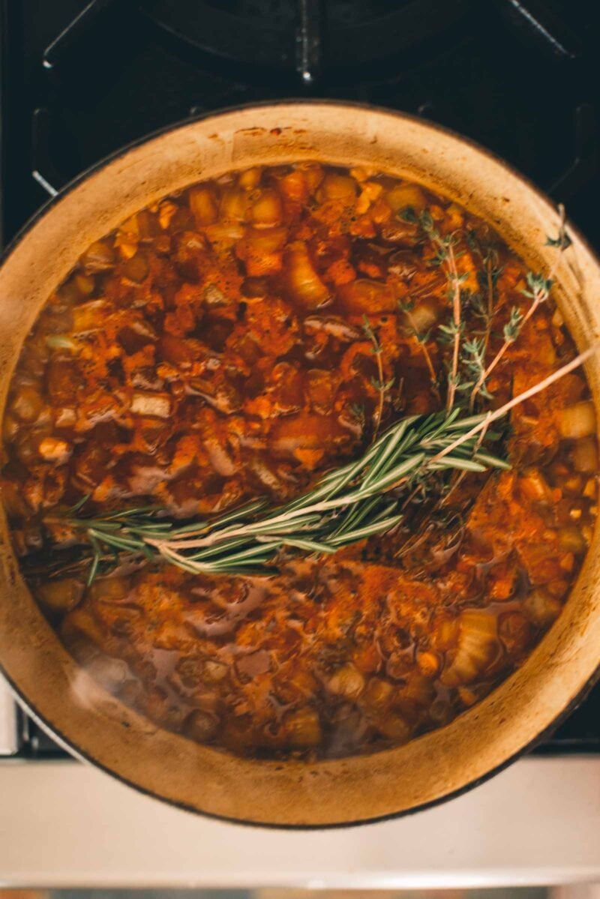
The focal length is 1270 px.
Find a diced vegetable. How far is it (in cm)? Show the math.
Position in the image: (304, 278)
Endpoints: (291, 244), (316, 308)
Span in pixels = √((316 - 291)² + (308 - 244)²) = 69 px
True span ≈ 2.6 cm
Distance = focal length · true span / span in pixels = 1270 · 2.6 / 69 = 47.9 cm
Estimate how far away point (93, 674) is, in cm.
48.6
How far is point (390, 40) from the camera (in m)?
0.49
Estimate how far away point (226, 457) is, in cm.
47.9
